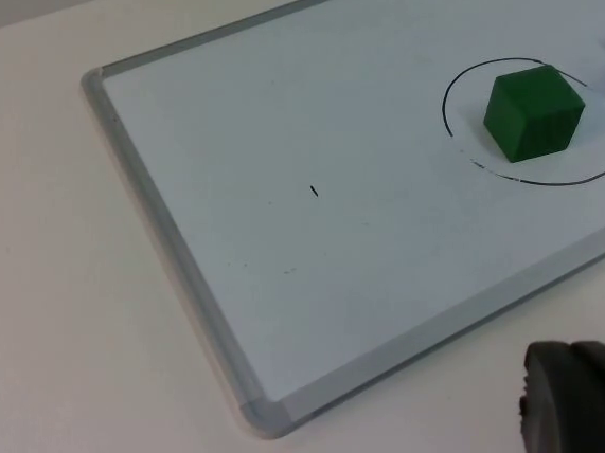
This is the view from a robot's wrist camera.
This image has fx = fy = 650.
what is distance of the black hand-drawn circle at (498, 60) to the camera Approximately 605 mm.
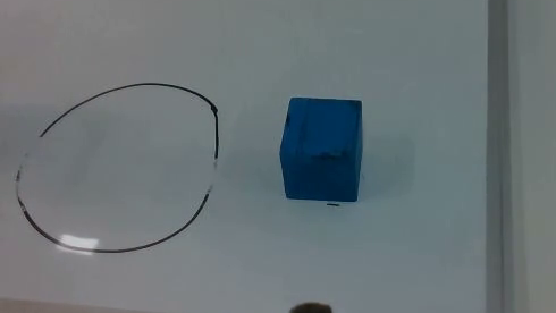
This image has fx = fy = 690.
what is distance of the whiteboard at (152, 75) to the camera Approximately 568 mm.
